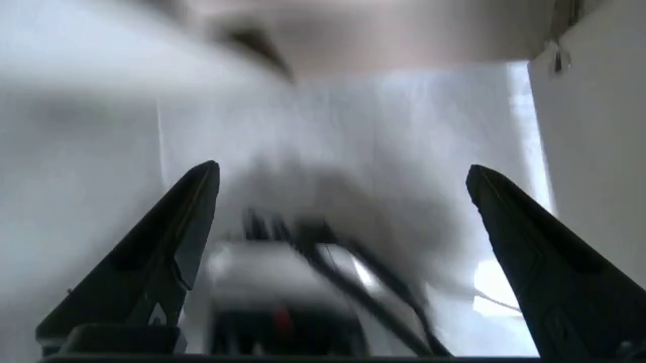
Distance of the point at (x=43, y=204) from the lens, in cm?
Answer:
61.0cm
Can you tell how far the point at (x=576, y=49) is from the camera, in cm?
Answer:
33.7cm
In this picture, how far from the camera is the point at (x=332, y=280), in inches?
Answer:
19.6in
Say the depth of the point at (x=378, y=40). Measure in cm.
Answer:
56.1cm
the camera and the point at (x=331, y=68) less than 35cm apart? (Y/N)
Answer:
N
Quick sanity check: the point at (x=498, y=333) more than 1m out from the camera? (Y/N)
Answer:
N
